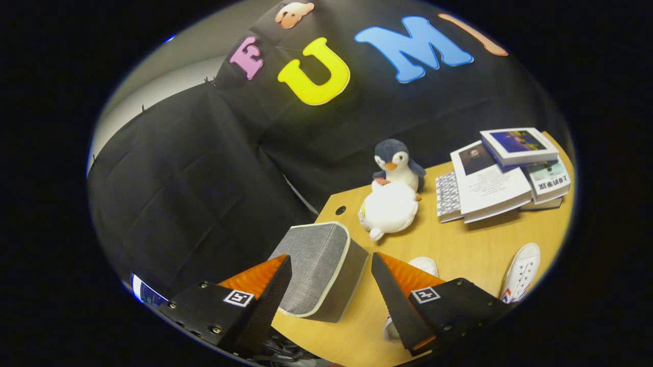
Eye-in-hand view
The distance from the camera to the table @ [459, 244] is 11 inches.
The range from the camera to pixel [440, 136] is 18 inches.
The camera sees pixel [257, 239] at a depth of 37 inches.
Along the optical axis, pixel [261, 162] is offset behind pixel [393, 195] by 25 inches.
The closed storage box @ [319, 267] sits 11 inches from the camera.
Between pixel [421, 102] and pixel [271, 125], the one that lies farther from the camera is pixel [271, 125].
Measured in 3D, the distance from the closed storage box @ [319, 267] to the table @ [459, 244] is 12 inches.
Looking through the camera, pixel [214, 261] is about 28 inches away.
